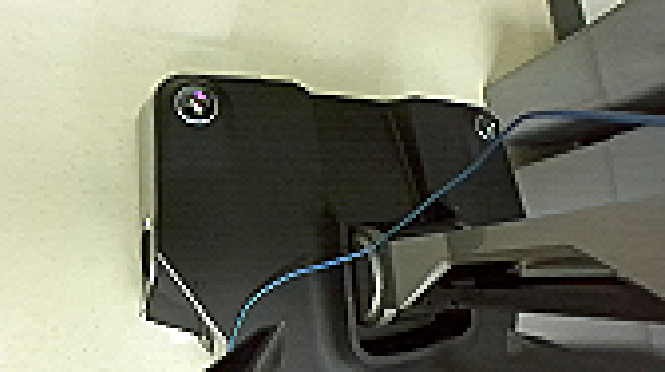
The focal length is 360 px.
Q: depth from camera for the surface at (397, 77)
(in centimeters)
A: 103.0 cm
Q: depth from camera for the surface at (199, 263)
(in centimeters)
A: 43.0 cm
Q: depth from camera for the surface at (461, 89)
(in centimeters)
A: 112.9 cm
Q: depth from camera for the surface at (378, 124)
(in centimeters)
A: 66.1 cm
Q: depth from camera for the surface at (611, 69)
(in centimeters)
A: 80.7 cm
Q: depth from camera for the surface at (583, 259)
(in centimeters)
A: 24.3 cm
